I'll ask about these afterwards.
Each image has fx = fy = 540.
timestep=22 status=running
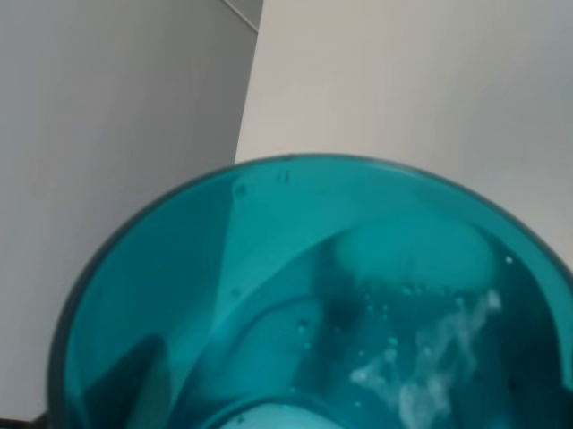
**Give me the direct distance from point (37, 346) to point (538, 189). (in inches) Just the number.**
13.8

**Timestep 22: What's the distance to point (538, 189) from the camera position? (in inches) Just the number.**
9.3

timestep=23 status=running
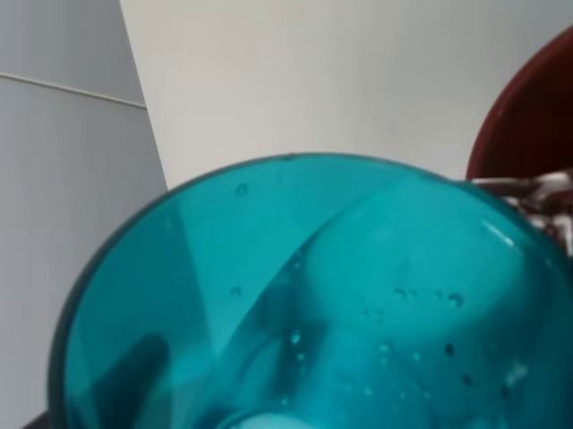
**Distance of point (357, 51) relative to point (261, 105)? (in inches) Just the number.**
3.1

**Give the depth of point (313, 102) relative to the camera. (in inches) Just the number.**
12.1

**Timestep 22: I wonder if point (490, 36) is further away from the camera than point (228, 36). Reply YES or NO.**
NO

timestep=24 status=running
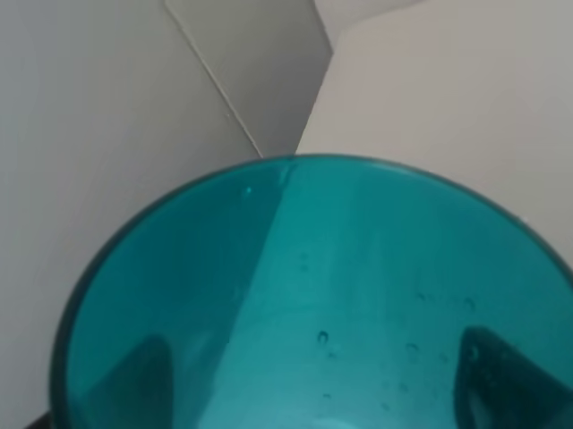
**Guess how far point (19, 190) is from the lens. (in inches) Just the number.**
16.5

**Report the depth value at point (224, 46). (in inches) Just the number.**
21.9

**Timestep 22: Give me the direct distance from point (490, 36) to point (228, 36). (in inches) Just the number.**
12.7

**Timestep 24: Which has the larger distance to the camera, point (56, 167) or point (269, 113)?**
point (269, 113)

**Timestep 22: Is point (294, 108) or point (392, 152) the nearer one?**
point (392, 152)

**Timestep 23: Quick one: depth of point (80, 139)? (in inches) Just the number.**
20.7

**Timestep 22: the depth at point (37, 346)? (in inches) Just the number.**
15.8

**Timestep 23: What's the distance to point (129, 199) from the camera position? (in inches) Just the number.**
21.5

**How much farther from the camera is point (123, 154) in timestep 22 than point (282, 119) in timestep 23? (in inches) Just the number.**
5.3

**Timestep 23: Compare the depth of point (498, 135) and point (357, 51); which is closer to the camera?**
point (498, 135)

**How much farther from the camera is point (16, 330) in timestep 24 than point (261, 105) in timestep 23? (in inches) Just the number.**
2.9

